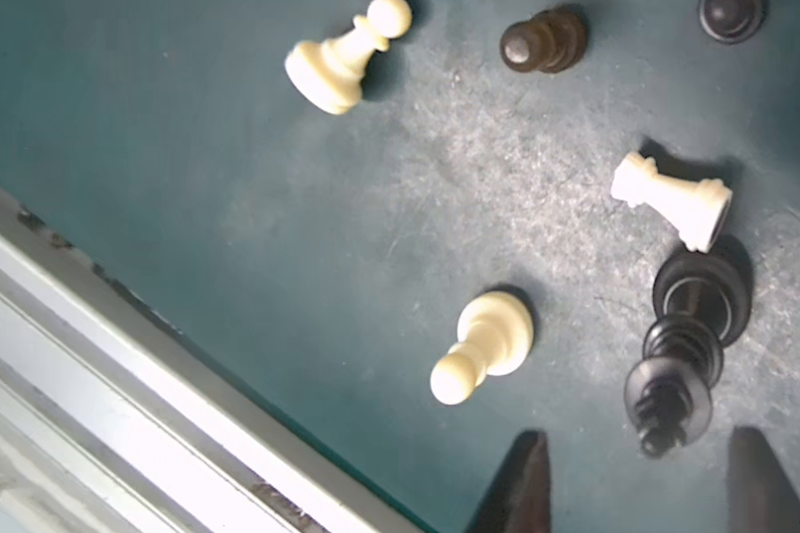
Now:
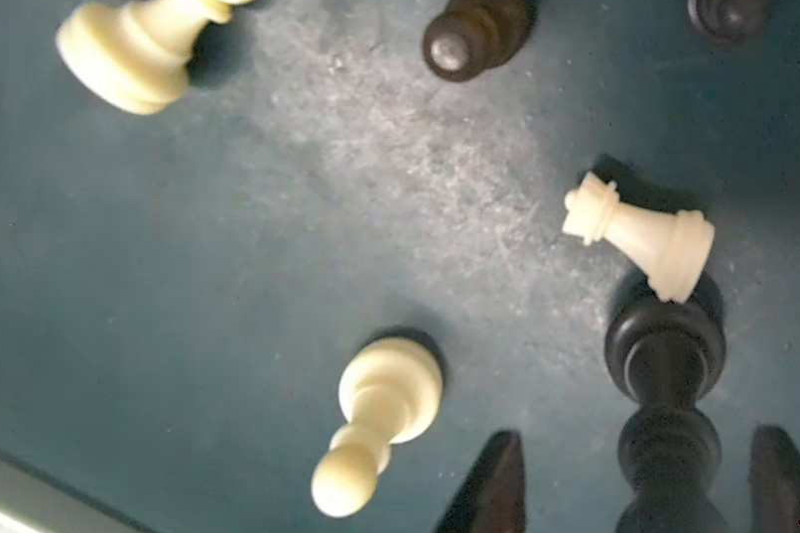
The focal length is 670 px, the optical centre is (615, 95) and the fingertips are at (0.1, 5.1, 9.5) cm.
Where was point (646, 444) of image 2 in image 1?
[667, 338]
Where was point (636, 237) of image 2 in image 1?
[669, 200]
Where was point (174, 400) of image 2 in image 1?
[348, 340]
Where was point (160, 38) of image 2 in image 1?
[344, 61]
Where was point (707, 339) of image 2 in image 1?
[732, 289]
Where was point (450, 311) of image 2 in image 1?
[538, 270]
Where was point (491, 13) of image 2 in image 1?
[551, 26]
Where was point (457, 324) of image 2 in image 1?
[543, 281]
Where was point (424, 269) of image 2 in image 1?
[518, 235]
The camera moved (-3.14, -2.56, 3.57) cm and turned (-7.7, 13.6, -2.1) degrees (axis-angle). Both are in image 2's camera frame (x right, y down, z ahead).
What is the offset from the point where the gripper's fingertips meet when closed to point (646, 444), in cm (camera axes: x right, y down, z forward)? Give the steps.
Same point in image 1: (667, 338)
Lens distortion: small
With the camera's turn undone = (667, 338) rotated by (7.7, -13.6, 2.1) degrees = (501, 241)
Shift in y = 241 - 444 = -203 px
Pixels from centre = 241 - 95 = 146 px
Depth = (focal length * move down - pixels from centre * move ahead) / shift = (670 * (-2.56) - 146 * 3.57) / (-203) = (-1715.2 - 521.22) / (-203) = -2236.42 / (-203) = 11.0 cm
Right of the camera ≈ 0.5 cm
Down from the camera ≈ 5.4 cm
From the fingertips = (right, down, depth) - fingertips = (0.5, 5.4, 11.0) - (0.1, 5.1, 9.5) = (0.4, 0.3, 1.5) cm
Between the fingers? maybe
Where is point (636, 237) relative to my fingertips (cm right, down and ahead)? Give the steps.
Same point in image 1: (669, 200)
Lens distortion: small
With the camera's turn undone = (669, 200) rotated by (7.7, -13.6, 2.1) degrees = (507, 108)
Shift in x = 507 - 636 = -129 px
Pixels from centre = 507 - 615 = -108 px
Depth = (focal length * move right - pixels from centre * move ahead) / shift = (670 * (-3.14) - (-108) * 3.57) / (-129) = (-2103.8 - (-385.56)) / (-129) = -1718.24 / (-129) = 13.3 cm
Right of the camera ≈ 0.4 cm
Down from the camera ≈ 2.6 cm
From the fingertips = (right, down, depth) - fingertips = (0.4, 2.6, 13.3) - (0.1, 5.1, 9.5) = (0.3, -2.5, 3.8) cm
Between the fingers? no
